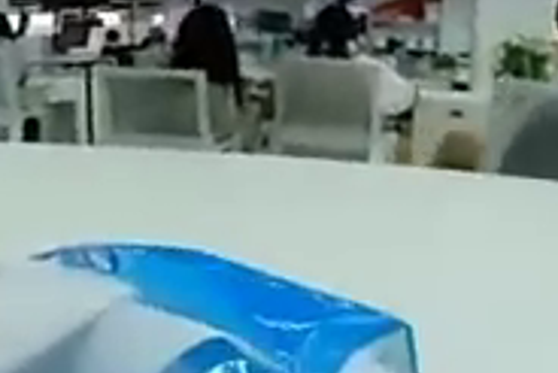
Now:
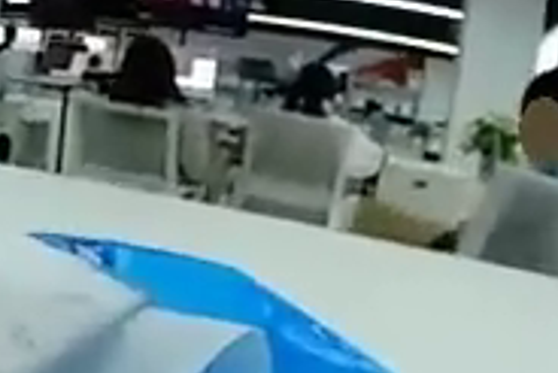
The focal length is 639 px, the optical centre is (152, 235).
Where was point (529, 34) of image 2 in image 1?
out of view
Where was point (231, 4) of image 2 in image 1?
out of view
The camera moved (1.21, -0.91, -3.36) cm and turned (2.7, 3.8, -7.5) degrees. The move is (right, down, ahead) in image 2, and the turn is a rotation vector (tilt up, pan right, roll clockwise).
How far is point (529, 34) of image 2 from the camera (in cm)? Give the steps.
Same point in image 1: out of view, so can't triangulate
Estimated depth ~ 435.6 cm
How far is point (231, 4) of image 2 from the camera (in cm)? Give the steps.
Same point in image 1: out of view, so can't triangulate
Estimated depth ~ 379.4 cm
